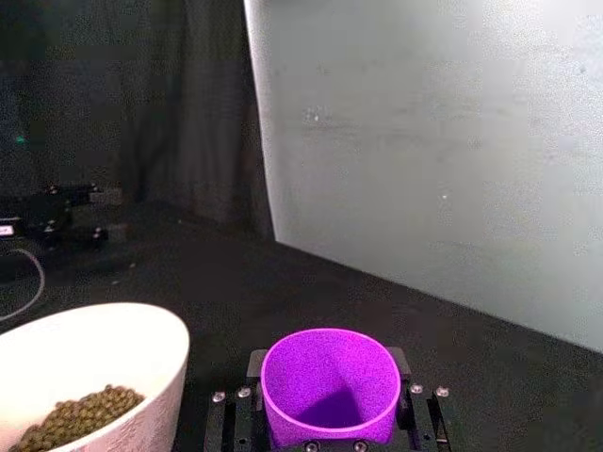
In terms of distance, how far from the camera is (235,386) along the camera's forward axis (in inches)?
11.93

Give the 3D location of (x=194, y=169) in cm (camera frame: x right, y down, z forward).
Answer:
(-27.1, -14.7, 94.4)

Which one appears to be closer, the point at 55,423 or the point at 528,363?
the point at 55,423

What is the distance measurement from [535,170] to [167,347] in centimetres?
58.4

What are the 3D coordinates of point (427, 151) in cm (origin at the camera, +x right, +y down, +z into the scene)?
(23.5, -14.0, 68.9)

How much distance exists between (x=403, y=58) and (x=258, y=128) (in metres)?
0.365

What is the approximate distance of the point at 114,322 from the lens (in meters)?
0.265

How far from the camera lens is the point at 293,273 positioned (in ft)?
1.616

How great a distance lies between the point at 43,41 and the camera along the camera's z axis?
2.296 feet

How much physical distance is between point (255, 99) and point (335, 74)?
20.3cm

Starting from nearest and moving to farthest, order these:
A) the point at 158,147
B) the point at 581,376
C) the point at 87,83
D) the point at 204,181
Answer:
the point at 581,376 < the point at 87,83 < the point at 158,147 < the point at 204,181

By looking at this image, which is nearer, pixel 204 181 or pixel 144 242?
pixel 144 242

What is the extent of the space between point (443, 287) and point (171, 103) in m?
0.732

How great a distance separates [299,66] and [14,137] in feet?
1.954

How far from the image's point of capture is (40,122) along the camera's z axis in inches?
28.43

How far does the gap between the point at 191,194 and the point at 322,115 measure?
1.278 feet

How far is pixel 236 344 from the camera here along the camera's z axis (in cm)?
35.8

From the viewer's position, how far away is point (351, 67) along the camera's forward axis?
0.756 meters

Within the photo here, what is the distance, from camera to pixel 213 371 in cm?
32.2

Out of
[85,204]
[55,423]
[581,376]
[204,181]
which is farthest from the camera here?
[204,181]

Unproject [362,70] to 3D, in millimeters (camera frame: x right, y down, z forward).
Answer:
(122, -314, 740)

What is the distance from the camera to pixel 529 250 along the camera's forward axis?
60.8 cm

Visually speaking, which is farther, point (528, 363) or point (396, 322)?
point (396, 322)
